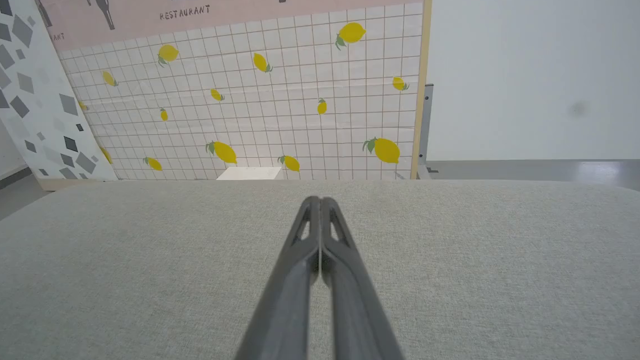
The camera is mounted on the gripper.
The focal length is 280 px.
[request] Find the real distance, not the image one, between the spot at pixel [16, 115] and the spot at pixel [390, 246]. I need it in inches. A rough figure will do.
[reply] 66 in
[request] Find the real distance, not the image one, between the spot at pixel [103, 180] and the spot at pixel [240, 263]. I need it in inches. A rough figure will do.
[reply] 51 in
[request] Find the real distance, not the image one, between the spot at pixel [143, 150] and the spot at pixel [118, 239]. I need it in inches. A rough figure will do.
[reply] 35 in
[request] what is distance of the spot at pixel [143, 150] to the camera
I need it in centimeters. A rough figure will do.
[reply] 108 cm
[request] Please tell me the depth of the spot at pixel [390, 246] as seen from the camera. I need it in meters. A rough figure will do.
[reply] 0.29 m
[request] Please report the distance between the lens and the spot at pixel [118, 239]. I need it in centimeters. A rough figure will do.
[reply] 34 cm
